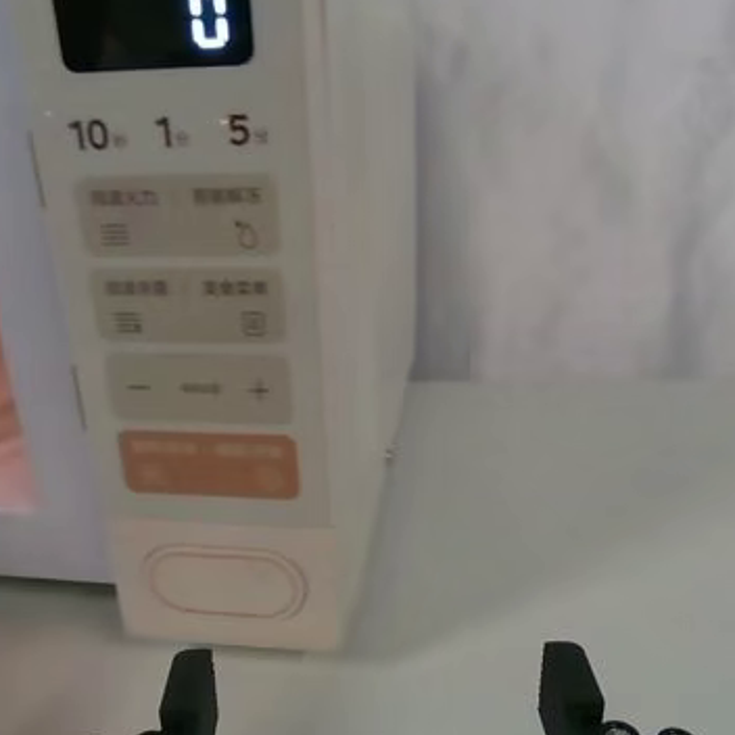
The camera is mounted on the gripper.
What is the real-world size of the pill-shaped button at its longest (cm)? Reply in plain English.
That's around 5.7 cm.

